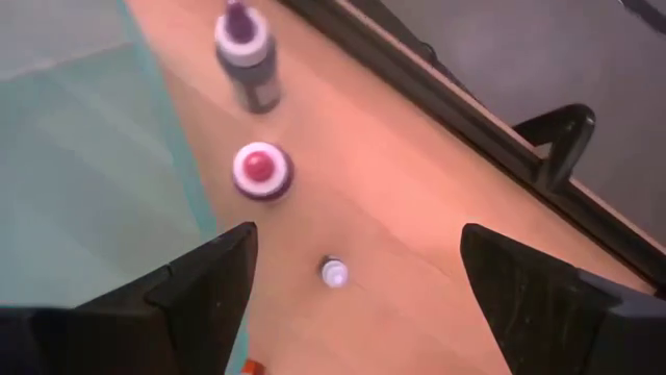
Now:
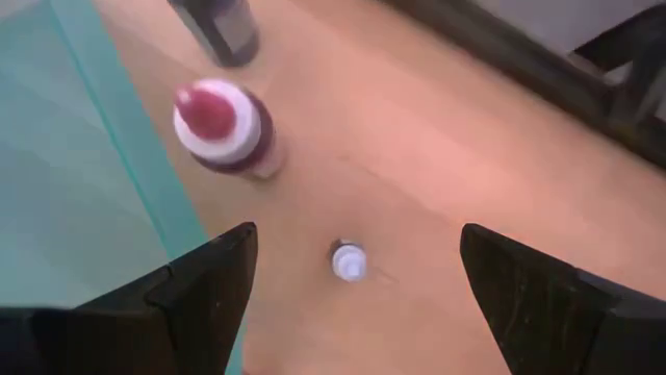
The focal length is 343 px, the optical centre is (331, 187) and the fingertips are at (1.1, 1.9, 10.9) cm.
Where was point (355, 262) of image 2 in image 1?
[340, 273]
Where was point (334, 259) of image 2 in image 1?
[323, 270]
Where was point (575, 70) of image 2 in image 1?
[513, 143]
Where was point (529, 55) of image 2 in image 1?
[480, 129]
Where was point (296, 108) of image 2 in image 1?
[304, 150]
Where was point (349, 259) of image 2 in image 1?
[335, 271]
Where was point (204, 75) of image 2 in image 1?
[238, 119]
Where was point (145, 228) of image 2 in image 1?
[188, 241]
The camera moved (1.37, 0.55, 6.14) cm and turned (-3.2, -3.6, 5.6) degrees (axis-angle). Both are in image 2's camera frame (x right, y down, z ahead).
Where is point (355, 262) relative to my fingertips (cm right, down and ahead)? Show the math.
Match in image 1: (340, 273)
Lens distortion: small
With the camera's turn undone = (340, 273) rotated by (3.2, 3.6, -5.6) degrees = (369, 251)
Parallax in x = 369 - 355 = 14 px
Pixels from centre = 369 - 331 = 38 px
Depth = (focal length × move right - pixels from centre × move ahead) / parallax = (343 × 1.37 - 38 × 6.14) / 14 = (469.91 - 233.32) / 14 = 236.59 / 14 = 16.9 cm
Right of the camera = (x - centre x) × depth / focal length = (355 - 331) × 16.9 / 343 = 1.2 cm
Down from the camera = (y - centre y) × depth / focal length = (262 - 187) × 16.9 / 343 = 3.7 cm
Offset = (right, down, depth) - fingertips = (1.2, 3.7, 16.9) - (1.1, 1.9, 10.9) = (0.1, 1.8, 6.0) cm
Between the fingers? no
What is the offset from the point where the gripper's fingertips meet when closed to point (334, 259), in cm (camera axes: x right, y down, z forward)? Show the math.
Match in image 1: (323, 270)
Lens distortion: small
With the camera's turn undone = (323, 270) rotated by (3.2, 3.6, -5.6) degrees = (352, 249)
Parallax in x = 352 - 334 = 18 px
Pixels from centre = 352 - 331 = 21 px
Depth = (focal length × move right - pixels from centre × move ahead) / parallax = (343 × 1.37 - 21 × 6.14) / 18 = (469.91 - 128.94) / 18 = 340.97 / 18 = 18.9 cm
Right of the camera = (x - centre x) × depth / focal length = (334 - 331) × 18.9 / 343 = 0.2 cm
Down from the camera = (y - centre y) × depth / focal length = (259 - 187) × 18.9 / 343 = 4.0 cm
Offset = (right, down, depth) - fingertips = (0.2, 4.0, 18.9) - (1.1, 1.9, 10.9) = (-0.9, 2.1, 8.0) cm
Between the fingers? no
